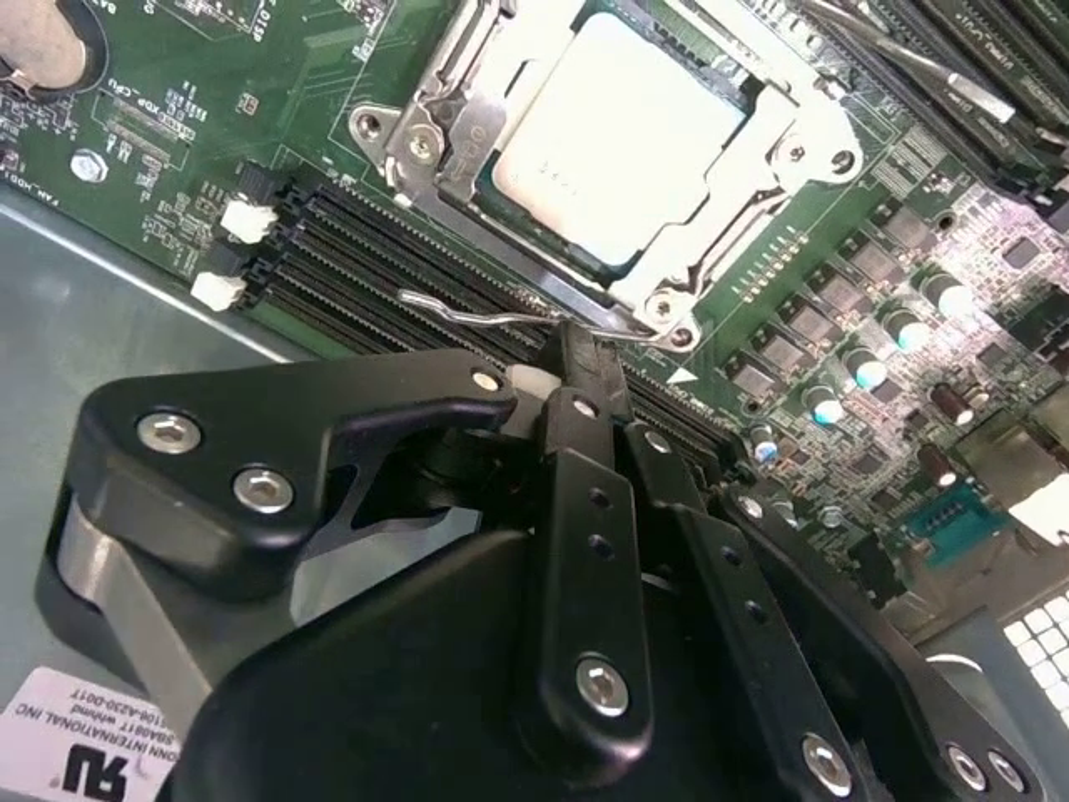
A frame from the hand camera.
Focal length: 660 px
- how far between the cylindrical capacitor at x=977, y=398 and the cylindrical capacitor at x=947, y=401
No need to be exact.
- 11 mm
